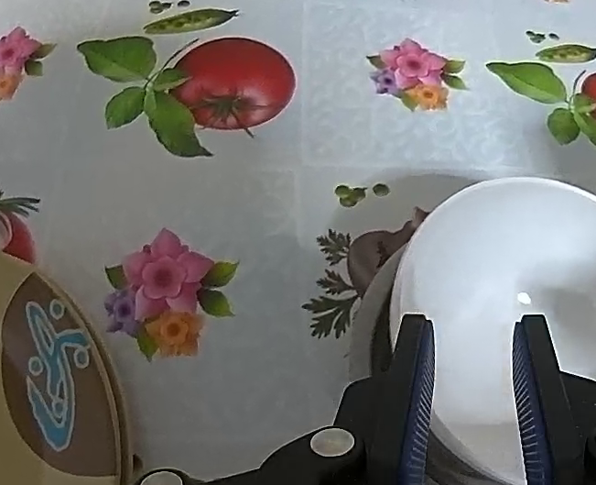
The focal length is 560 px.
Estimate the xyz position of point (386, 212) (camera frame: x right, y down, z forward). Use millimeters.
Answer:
(41, -14, 261)

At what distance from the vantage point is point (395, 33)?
32.1 cm

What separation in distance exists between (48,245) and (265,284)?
10.3cm

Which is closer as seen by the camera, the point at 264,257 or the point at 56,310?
the point at 56,310

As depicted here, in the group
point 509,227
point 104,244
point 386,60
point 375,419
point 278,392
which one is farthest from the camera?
point 386,60

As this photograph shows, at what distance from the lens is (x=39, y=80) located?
0.286 m

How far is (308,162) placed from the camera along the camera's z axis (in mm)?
271

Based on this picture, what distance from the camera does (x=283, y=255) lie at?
9.76 inches

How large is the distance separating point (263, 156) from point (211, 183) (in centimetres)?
2.9

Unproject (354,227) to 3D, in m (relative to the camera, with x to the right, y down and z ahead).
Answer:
(0.026, -0.007, 0.256)

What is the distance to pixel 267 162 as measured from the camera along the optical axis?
10.65 inches

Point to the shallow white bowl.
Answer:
(546, 309)

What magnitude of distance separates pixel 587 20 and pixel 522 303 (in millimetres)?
275

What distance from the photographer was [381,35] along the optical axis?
0.318 meters

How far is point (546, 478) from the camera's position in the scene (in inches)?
2.80

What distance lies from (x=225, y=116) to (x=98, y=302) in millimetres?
112

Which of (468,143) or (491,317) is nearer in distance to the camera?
(491,317)

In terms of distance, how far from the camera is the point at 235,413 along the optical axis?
0.216m
